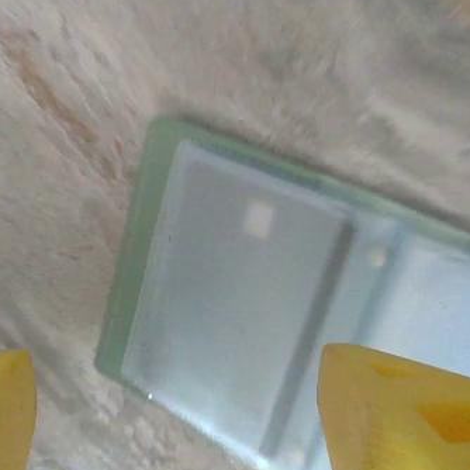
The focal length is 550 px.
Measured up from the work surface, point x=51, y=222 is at 0.0 centimetres.
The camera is 15.6 centimetres above the work surface.
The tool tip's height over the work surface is 8.4 centimetres.
